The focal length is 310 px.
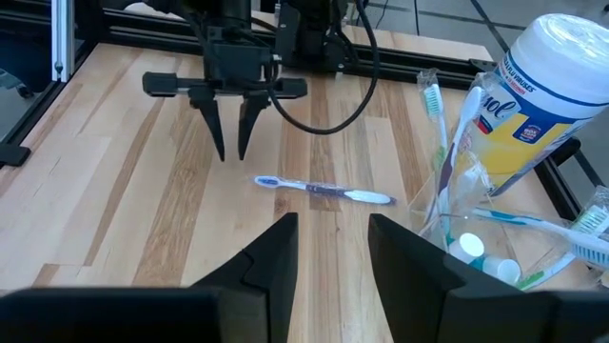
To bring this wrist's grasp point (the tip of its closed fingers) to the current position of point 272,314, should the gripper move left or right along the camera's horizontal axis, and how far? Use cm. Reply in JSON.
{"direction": "left", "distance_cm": 1.7}

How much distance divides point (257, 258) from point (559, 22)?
0.390 metres

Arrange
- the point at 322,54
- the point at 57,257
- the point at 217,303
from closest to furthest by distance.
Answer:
the point at 217,303 < the point at 57,257 < the point at 322,54

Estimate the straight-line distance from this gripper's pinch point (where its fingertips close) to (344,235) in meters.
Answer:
0.270

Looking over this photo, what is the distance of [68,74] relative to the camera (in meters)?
0.455

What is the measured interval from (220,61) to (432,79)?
0.209 m

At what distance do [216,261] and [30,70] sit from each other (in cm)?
99.0

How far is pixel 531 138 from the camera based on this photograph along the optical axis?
32.5 cm

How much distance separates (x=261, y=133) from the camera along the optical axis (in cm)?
44.9

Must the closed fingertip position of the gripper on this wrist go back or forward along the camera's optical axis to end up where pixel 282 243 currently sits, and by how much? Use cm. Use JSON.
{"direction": "back", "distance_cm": 3.0}

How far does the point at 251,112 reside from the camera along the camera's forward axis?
0.358m

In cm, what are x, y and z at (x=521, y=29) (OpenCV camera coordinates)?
(203.5, -133.5, 285.1)

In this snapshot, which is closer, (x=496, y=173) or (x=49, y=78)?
(x=496, y=173)

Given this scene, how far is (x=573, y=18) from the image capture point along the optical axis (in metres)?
0.314

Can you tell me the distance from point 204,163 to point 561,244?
383mm

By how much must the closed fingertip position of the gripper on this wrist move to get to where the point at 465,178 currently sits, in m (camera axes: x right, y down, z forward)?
(0.116, -0.014, 0.130)

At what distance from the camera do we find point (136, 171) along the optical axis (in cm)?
38.0

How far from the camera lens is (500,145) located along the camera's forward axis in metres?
0.347

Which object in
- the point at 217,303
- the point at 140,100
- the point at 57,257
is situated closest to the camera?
the point at 217,303

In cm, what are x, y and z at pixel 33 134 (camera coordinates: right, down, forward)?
(-34.4, -4.8, 39.0)

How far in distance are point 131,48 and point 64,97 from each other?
14.4cm

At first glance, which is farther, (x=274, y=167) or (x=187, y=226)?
(x=274, y=167)

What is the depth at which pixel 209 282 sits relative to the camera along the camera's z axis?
0.061 m

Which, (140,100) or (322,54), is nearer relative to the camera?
(140,100)

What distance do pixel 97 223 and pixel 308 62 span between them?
39.7 centimetres

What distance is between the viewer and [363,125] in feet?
1.607

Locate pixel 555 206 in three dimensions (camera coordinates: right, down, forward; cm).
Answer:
(36.5, 4.9, 44.4)
